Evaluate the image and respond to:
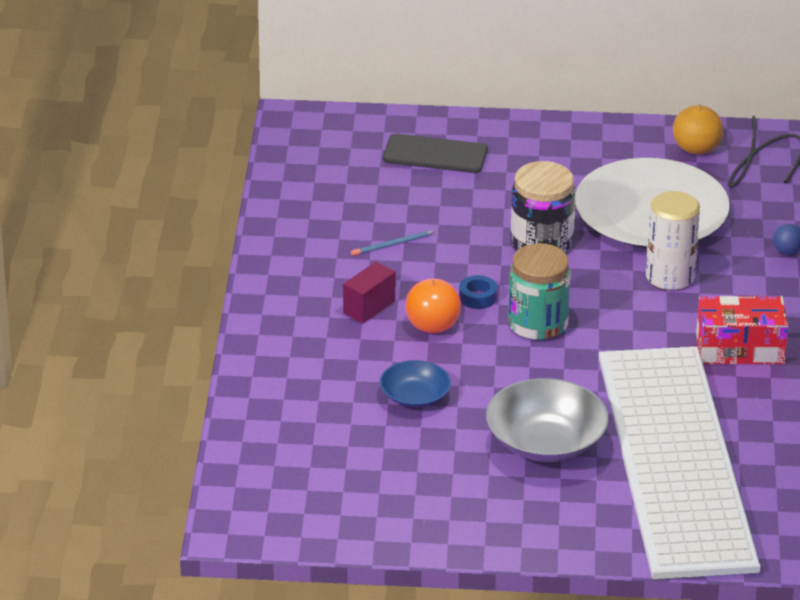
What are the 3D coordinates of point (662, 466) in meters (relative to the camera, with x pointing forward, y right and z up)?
(4.069, 0.326, -0.207)

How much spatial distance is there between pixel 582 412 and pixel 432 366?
211 millimetres

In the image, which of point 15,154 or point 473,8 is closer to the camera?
point 473,8

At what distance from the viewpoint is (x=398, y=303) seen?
4365 mm

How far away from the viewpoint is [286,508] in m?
4.024

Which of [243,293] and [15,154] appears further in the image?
[15,154]

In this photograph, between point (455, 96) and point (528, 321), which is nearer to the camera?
point (528, 321)

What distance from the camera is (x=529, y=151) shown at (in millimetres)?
4658

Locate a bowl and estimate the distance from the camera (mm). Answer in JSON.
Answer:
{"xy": [415, 383], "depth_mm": 4220}

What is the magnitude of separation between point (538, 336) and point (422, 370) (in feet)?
0.561

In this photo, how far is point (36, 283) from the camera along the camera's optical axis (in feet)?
19.637

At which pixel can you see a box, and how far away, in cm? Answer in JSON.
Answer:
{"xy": [742, 329], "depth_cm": 423.0}

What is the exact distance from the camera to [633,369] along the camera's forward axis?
4228 millimetres

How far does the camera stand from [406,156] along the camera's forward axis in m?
4.630

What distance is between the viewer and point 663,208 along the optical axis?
433.4 cm

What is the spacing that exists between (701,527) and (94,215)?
2417mm

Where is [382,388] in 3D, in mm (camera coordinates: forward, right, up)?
(4182, -22, -113)

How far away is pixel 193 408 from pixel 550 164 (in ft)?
4.691

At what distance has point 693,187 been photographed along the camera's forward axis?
4.569 metres
